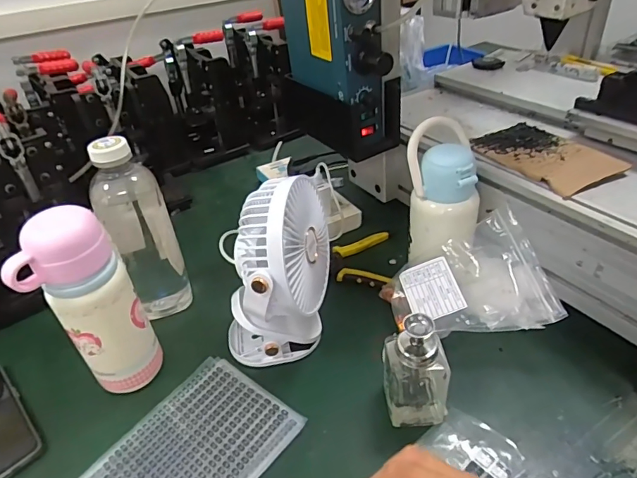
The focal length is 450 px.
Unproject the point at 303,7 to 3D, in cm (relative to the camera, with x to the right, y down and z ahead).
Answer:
(-2.0, -29.9, 57.5)

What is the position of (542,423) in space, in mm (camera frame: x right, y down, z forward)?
(217, 178, 430)

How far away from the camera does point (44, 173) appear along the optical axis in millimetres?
613

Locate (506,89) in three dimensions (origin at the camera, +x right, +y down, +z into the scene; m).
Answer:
(0.304, -0.241, 0.719)

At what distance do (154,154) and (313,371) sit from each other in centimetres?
56.1

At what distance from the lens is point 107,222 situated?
1.636ft

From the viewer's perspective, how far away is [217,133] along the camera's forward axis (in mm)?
982

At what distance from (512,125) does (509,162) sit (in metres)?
0.097

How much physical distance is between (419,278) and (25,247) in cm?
41.0

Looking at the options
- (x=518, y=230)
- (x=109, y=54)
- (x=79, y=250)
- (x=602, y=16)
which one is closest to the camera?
(x=79, y=250)

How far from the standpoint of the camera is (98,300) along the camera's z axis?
1.376 ft

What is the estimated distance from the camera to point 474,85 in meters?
0.731

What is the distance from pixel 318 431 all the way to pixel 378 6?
491mm

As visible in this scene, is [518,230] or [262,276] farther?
[518,230]

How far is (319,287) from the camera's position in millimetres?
502

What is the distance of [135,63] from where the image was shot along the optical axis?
35.76 inches

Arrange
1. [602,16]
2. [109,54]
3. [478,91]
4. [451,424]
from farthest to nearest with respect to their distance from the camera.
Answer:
[109,54], [602,16], [478,91], [451,424]

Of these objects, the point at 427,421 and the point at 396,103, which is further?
the point at 396,103

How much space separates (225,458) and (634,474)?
0.365 m

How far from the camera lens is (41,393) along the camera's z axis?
19.92 inches

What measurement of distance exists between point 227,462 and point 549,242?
413mm

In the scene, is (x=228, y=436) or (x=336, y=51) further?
(x=336, y=51)

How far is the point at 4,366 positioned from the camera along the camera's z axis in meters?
0.540
